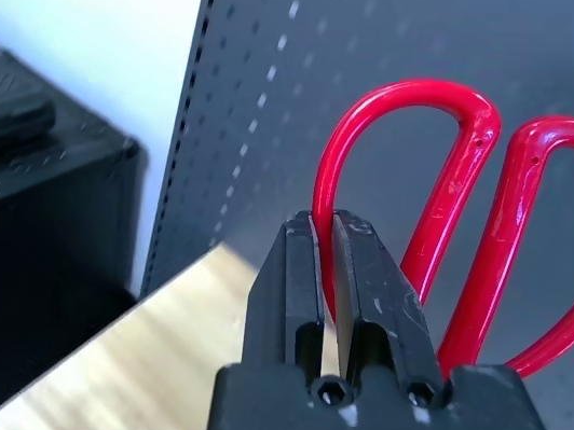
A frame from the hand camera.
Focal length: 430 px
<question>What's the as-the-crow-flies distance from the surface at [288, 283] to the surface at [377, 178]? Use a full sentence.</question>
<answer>In the real scene, the surface at [288, 283] and the surface at [377, 178] are separated by 9.0 inches, point to point.</answer>
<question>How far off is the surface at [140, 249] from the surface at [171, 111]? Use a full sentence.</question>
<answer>The Euclidean distance from the surface at [171, 111] to the surface at [140, 249] measures 12.8 inches.</answer>
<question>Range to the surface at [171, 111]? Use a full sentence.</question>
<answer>Along the camera's viewing axis, the surface at [171, 111] is 23.1 inches out.</answer>
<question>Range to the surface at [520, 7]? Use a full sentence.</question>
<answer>The z-distance from the camera to the surface at [520, 7] is 8.6 inches.</answer>
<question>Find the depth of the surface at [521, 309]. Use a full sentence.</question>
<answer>The picture puts the surface at [521, 309] at a depth of 11.3 inches.</answer>
